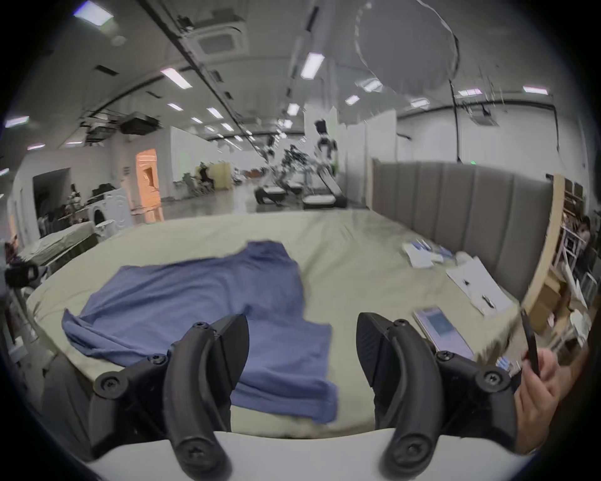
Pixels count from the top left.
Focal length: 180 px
Which is the far one, pixel x=395, y=316 or pixel x=443, y=285?

pixel x=443, y=285

Depth to pixel x=351, y=268, please. In inches, please. Digits only.

19.3

How far off is pixel x=425, y=203 from whoever took this picture? In inches, please. Digits only.

26.3

